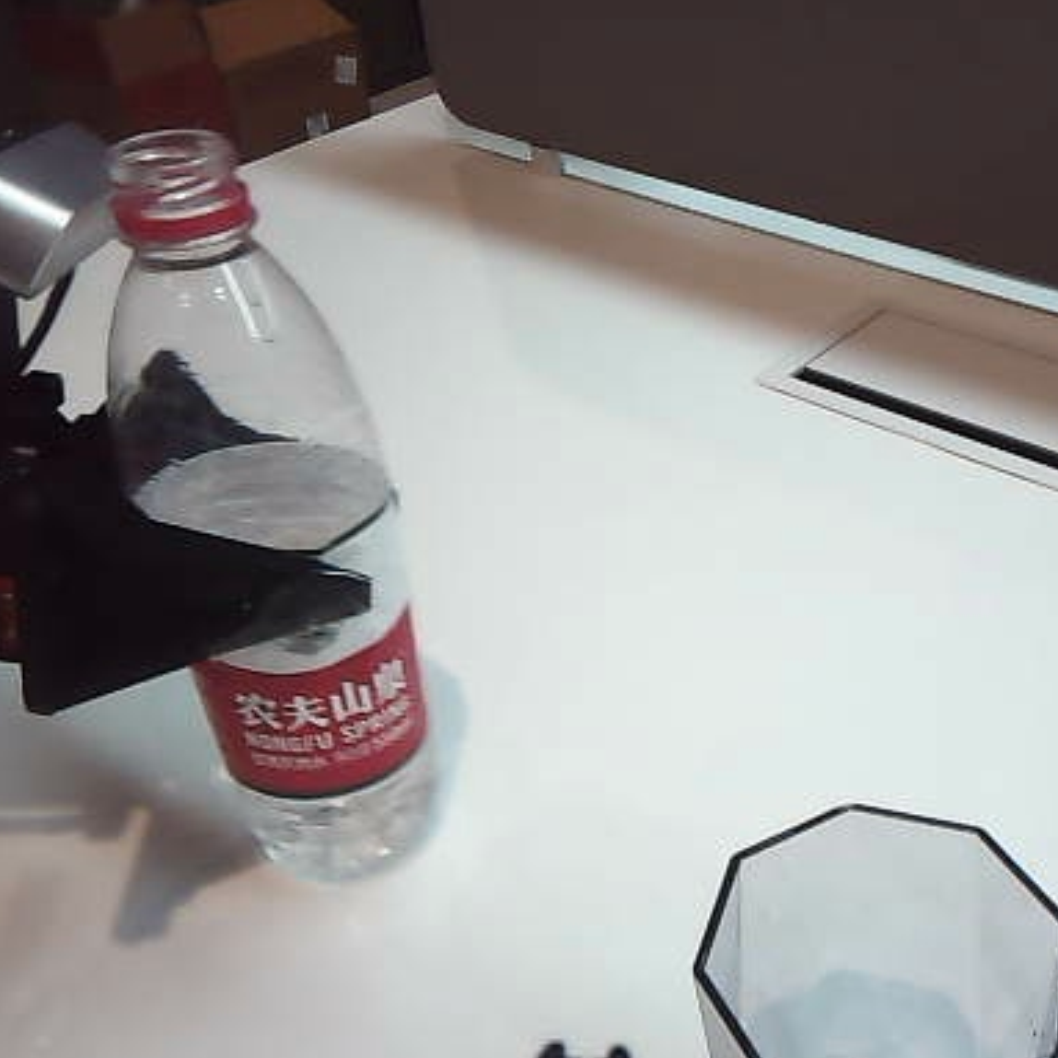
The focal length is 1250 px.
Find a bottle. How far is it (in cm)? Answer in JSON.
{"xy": [241, 429], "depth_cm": 31.6}
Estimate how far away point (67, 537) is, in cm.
31.5
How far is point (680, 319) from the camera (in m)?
0.72
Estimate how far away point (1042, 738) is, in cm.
45.4
